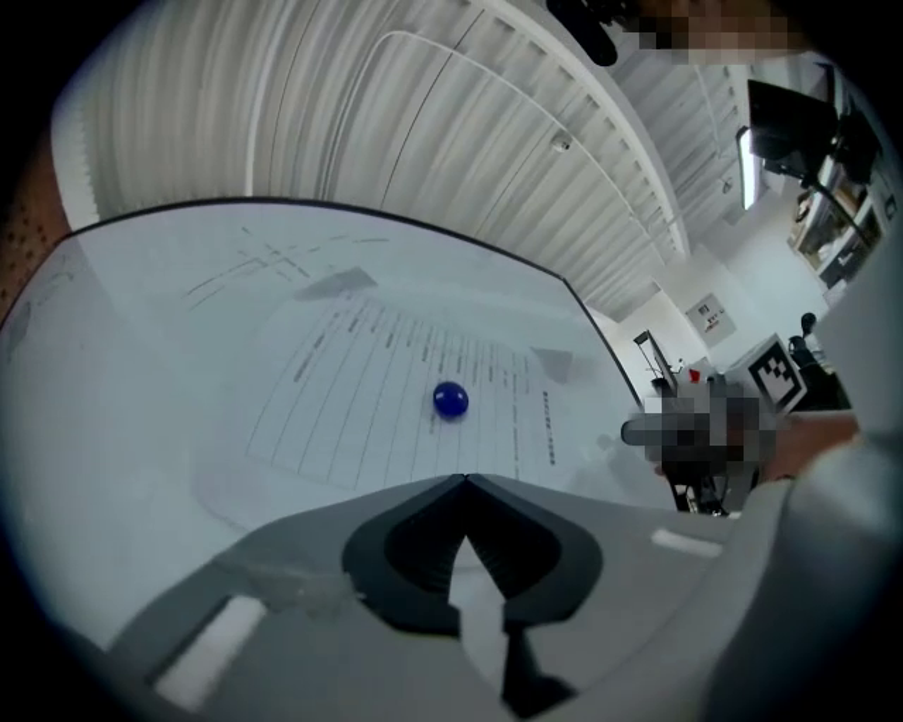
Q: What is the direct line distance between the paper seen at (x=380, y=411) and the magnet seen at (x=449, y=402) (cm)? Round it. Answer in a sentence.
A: The direct distance between the paper seen at (x=380, y=411) and the magnet seen at (x=449, y=402) works out to 5 centimeters.
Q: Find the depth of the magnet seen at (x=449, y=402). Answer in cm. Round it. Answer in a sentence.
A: The z-distance from the camera to the magnet seen at (x=449, y=402) is 16 centimeters.
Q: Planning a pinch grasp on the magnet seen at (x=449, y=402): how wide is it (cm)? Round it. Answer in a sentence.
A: To fit around the magnet seen at (x=449, y=402), the fingers should spread 3 centimeters.
